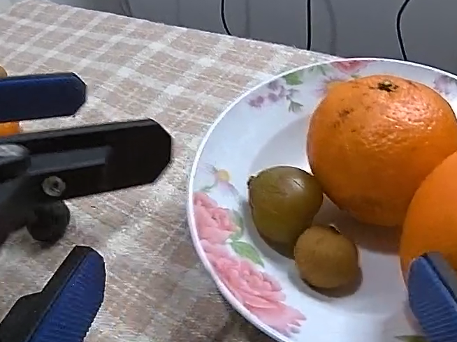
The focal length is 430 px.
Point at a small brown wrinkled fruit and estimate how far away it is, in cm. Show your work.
Pixel: (325, 257)
Edge pixels: (294, 257), (358, 257)
Span in pixels = 358 - 294 = 64 px
Actual span ~ 2.6 cm
Distance from the camera = focal length * actual span / span in pixels = 430 * 2.6 / 64 = 17.5 cm
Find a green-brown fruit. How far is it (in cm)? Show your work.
Pixel: (286, 197)
Edge pixels: (261, 235), (299, 168)
Span in pixels = sqrt((299 - 261)**2 + (235 - 168)**2) = 77 px
Actual span ~ 3.3 cm
Distance from the camera = focal length * actual span / span in pixels = 430 * 3.3 / 77 = 18.4 cm
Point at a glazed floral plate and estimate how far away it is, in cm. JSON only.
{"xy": [364, 329], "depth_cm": 14.3}
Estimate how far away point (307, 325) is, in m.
0.142
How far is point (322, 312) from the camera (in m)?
0.152
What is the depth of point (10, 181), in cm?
8.1
